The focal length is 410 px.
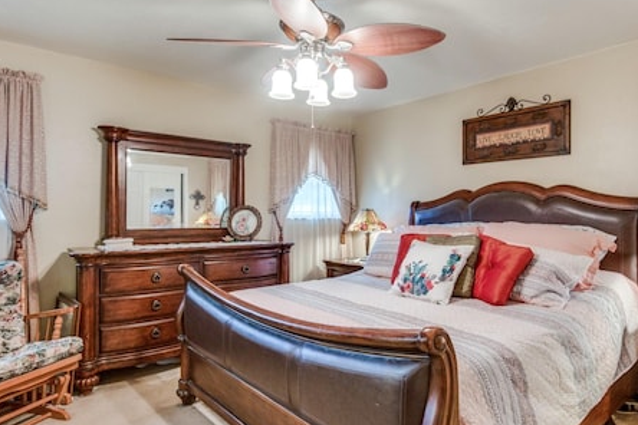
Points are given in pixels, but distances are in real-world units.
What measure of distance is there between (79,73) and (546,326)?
3.72m

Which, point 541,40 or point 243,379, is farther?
point 541,40

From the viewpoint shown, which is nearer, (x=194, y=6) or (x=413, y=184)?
(x=194, y=6)

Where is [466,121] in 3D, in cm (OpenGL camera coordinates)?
(138, 85, -369)

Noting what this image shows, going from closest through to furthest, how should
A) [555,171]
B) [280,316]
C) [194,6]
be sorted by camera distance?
[280,316], [194,6], [555,171]

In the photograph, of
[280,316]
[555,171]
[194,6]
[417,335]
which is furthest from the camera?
[555,171]

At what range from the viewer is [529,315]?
1901mm

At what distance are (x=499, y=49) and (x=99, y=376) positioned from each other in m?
3.86

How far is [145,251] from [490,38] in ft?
9.53

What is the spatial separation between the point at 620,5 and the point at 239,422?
3075 millimetres

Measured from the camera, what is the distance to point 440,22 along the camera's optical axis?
8.17 ft

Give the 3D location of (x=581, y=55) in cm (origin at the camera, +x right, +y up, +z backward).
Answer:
(199, 119, -291)

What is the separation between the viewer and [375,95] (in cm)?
408

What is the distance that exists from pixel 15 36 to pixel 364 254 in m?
3.59

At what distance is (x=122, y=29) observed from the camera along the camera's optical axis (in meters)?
2.84

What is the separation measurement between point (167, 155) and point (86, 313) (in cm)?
147

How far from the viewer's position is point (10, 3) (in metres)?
2.57

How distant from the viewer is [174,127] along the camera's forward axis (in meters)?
3.90

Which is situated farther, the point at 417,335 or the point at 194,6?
the point at 194,6

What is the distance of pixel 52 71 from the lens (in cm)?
335

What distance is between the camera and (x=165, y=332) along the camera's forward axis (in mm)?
3304

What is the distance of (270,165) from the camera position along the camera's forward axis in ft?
14.4

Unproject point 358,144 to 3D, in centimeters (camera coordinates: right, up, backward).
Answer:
(50, 82, -491)
